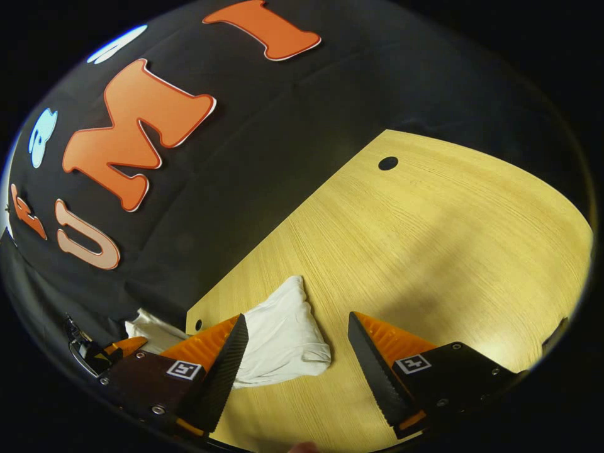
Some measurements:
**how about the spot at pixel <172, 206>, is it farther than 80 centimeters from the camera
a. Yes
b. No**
b

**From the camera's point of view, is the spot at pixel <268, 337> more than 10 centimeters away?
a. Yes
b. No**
a

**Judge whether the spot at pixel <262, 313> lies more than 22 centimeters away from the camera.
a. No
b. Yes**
b

